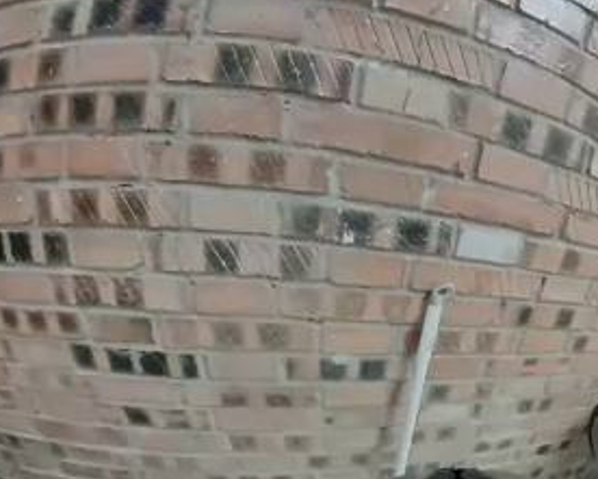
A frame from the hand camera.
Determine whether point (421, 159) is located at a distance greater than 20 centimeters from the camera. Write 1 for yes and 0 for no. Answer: 1
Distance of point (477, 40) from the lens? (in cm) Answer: roughly 37.3 centimeters
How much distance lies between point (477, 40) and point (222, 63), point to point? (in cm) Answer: roughly 31.4 centimeters
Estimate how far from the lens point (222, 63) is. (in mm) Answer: roughly 415 millimeters
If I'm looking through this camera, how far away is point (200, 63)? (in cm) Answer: roughly 41.7 centimeters
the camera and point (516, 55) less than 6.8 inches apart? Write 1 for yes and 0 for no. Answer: 0
